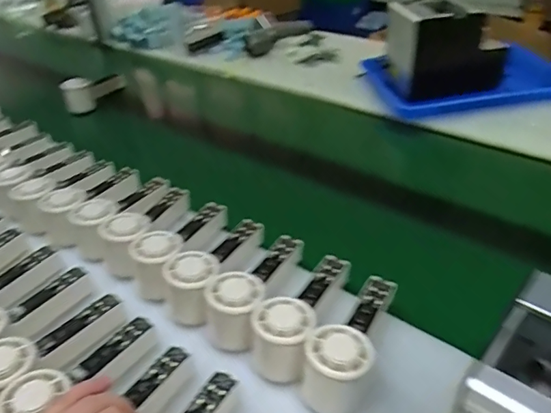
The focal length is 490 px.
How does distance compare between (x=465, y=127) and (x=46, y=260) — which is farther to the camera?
(x=465, y=127)

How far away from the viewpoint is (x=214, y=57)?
1.176 meters

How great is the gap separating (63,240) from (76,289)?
134 millimetres

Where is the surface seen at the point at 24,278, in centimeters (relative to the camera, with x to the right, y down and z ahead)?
(-28.3, 8.1, 55.5)

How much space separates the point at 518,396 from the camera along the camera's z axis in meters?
0.282

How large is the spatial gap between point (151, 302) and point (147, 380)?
0.402 ft

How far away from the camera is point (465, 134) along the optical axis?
840mm

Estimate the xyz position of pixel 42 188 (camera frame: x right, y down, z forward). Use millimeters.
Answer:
(-306, -23, 648)

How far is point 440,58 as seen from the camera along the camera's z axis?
88.1cm

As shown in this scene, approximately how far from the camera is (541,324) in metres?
0.340

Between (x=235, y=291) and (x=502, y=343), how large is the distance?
0.791 ft

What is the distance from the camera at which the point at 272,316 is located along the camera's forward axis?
445 mm

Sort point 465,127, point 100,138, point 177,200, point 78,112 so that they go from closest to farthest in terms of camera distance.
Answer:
point 177,200 < point 465,127 < point 78,112 < point 100,138

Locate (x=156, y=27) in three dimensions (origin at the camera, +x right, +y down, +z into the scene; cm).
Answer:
(-30.2, -45.4, 125.6)

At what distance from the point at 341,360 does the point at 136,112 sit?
2.971 feet

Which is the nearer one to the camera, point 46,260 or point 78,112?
point 46,260

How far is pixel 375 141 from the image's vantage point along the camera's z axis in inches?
38.65

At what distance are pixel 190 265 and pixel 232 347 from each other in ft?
0.309

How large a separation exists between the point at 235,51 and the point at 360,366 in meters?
0.958

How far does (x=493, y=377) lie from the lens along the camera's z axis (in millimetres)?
291

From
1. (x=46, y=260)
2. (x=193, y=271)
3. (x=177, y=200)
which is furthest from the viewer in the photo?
(x=177, y=200)

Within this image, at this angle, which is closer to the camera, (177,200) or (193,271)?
(193,271)

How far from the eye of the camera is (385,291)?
1.646ft
